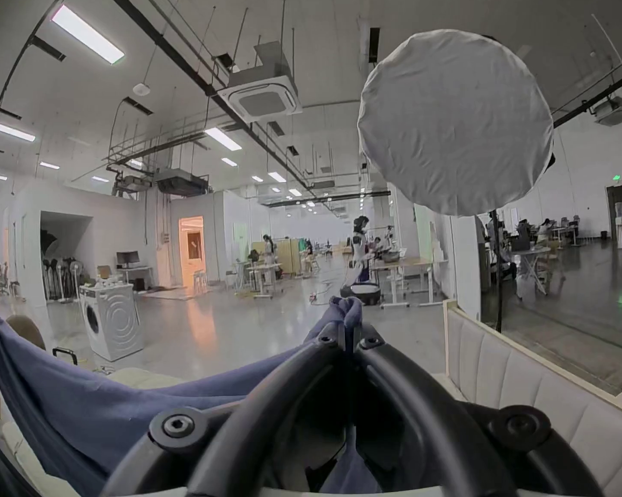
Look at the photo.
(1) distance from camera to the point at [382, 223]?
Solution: ~7.2 m.
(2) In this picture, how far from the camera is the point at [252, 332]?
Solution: ~3.5 m.
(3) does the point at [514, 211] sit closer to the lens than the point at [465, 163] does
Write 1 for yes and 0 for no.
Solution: 0
